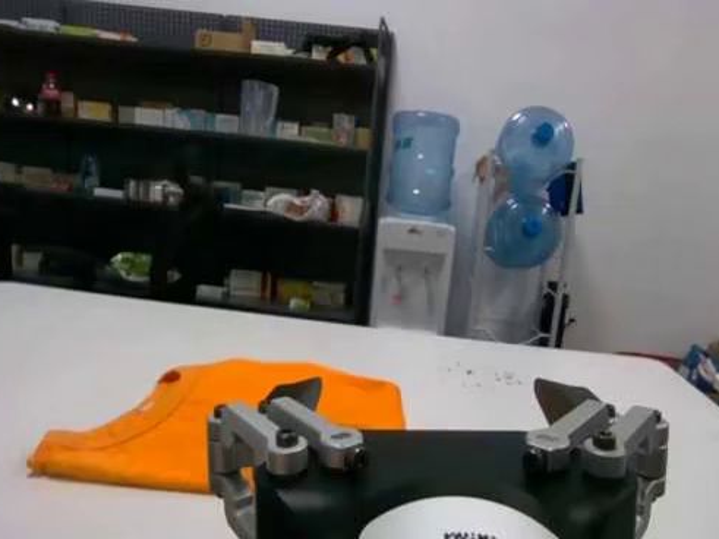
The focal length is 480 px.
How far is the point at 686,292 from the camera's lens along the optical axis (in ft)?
6.719

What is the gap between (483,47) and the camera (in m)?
1.983

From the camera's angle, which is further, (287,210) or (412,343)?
(287,210)

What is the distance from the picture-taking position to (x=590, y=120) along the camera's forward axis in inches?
77.63

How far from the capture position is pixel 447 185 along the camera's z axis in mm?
1874

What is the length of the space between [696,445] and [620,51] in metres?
1.915

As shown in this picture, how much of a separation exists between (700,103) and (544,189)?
82.0 centimetres

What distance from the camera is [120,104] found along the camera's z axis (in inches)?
89.64

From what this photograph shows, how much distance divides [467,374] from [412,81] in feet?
5.543

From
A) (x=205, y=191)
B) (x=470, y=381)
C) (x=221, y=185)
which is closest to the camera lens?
(x=470, y=381)

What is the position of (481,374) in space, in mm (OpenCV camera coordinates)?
(172, 147, 664)

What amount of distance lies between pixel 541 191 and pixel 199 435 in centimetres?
165.8

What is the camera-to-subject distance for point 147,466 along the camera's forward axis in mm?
410

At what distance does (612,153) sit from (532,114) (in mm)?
602

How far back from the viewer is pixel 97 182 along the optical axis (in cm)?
217.2

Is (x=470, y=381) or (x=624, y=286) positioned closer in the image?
(x=470, y=381)

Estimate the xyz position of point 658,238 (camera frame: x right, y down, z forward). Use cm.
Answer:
(133.0, -14.1, 202.3)

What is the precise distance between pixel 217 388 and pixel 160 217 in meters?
1.915

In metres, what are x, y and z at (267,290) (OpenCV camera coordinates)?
(-0.407, 0.096, 2.215)

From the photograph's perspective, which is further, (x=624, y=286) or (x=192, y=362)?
(x=624, y=286)

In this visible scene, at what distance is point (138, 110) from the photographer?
2.086m

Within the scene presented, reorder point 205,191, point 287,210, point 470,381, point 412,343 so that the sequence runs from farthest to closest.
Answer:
point 287,210 → point 205,191 → point 412,343 → point 470,381

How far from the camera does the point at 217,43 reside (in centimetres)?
202.8
